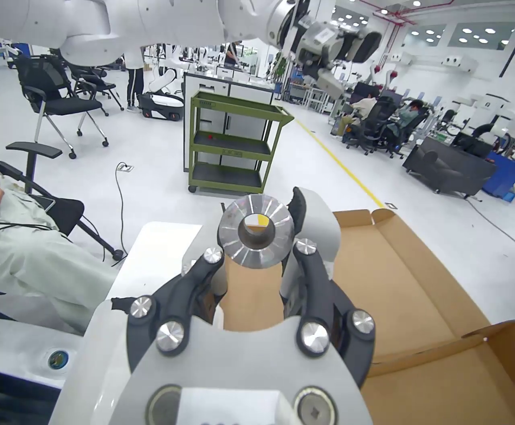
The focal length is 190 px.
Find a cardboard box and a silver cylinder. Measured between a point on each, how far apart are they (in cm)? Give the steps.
Cardboard box: at (435, 371), depth: about 23.4 cm
Silver cylinder: at (251, 248), depth: about 10.1 cm
Gap across the image: about 32.8 cm
Depth gap = 23.4 - 10.1 = 13.3 cm
Total distance = sqrt(gap across the image^2 + depth gap^2) = sqrt(32.8^2 + 13.3^2) = 35.4 cm
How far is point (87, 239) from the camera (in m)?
1.146
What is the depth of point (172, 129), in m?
2.814
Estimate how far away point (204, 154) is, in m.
1.808
